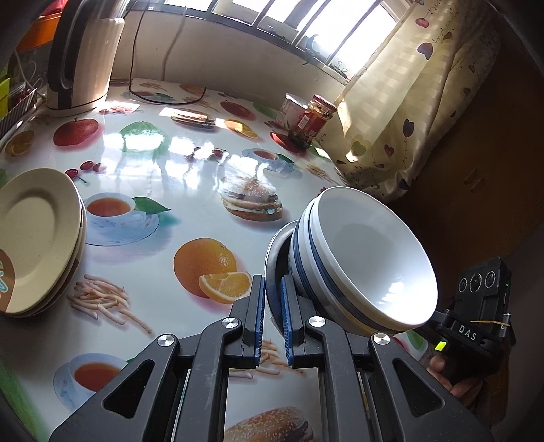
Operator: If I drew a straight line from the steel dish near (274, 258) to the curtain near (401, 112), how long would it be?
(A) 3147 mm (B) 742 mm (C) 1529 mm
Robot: B
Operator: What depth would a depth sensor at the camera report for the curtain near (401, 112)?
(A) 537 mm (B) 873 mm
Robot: A
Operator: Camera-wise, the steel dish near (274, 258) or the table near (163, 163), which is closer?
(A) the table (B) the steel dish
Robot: B
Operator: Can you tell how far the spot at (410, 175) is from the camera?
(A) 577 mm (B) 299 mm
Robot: A
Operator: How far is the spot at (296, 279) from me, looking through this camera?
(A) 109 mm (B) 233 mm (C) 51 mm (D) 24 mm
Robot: A
